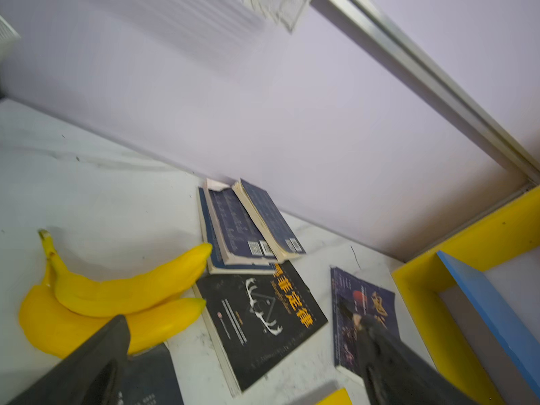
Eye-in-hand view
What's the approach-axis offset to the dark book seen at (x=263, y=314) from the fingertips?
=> 18.4 cm
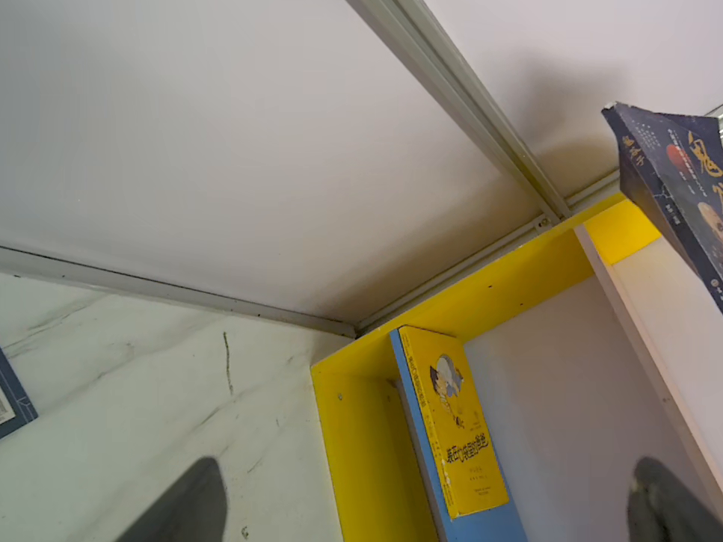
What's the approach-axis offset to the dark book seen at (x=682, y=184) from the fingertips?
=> 30.4 cm
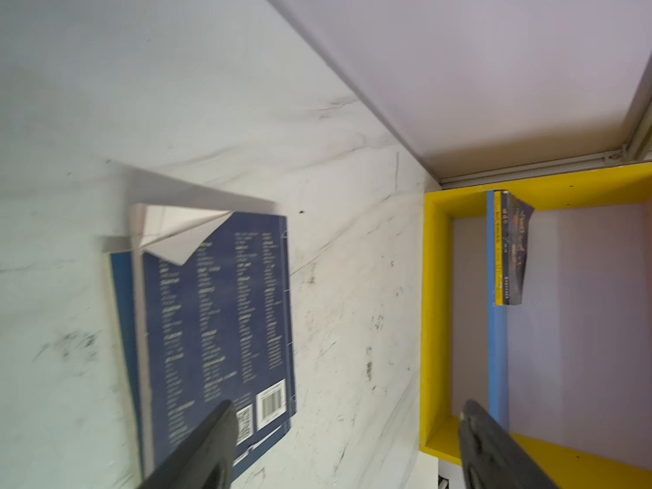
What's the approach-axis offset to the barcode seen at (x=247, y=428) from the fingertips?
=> 9.8 cm
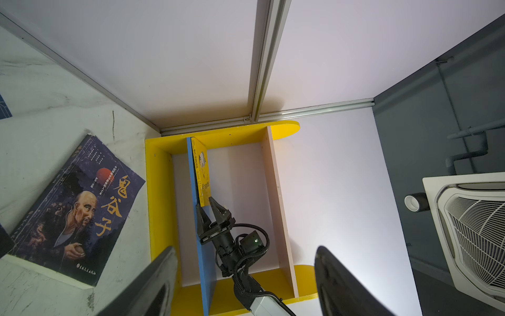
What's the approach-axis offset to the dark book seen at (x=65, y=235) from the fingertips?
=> 12.9 cm
